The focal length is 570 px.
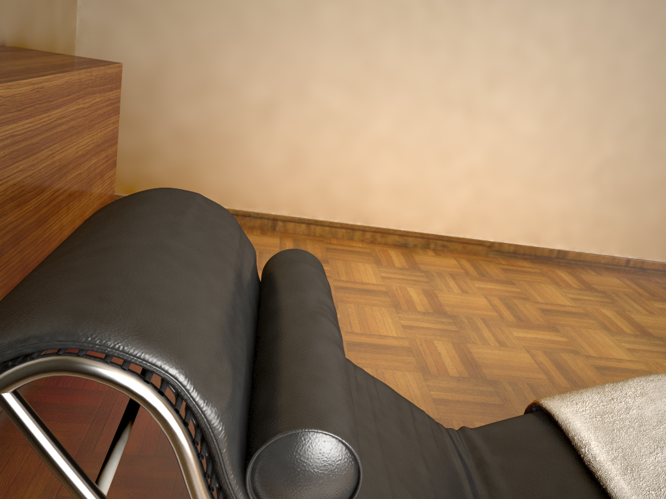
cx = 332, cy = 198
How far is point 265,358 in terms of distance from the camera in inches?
30.7

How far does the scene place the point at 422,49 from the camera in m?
3.18

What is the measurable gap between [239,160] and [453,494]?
246 centimetres

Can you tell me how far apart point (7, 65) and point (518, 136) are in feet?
8.71

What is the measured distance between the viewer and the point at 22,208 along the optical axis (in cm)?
151

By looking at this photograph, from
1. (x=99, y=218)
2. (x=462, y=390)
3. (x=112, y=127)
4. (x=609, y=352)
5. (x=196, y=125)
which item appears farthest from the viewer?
(x=196, y=125)

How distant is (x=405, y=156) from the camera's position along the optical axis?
3336 mm

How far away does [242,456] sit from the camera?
649mm

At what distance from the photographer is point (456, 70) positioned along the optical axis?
323 cm

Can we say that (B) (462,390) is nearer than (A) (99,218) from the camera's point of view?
No

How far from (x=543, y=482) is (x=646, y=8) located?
2.99 m

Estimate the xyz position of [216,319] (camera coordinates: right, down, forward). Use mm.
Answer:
(-145, 152, 712)

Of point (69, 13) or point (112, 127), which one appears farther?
point (69, 13)

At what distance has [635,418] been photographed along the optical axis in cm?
118

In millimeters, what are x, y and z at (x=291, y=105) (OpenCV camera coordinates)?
(-230, -514, 3197)

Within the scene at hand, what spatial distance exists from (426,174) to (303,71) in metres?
0.93

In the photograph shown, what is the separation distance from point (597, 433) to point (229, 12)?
2607 mm

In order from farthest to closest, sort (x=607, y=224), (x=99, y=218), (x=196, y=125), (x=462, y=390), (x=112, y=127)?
(x=607, y=224)
(x=196, y=125)
(x=112, y=127)
(x=462, y=390)
(x=99, y=218)

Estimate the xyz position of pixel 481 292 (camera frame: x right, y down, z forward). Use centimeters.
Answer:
(77, 49, 296)

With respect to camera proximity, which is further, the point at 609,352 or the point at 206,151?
the point at 206,151

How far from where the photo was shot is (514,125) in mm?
3344

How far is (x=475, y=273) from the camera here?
10.5 feet

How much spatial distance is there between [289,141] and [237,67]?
1.62ft
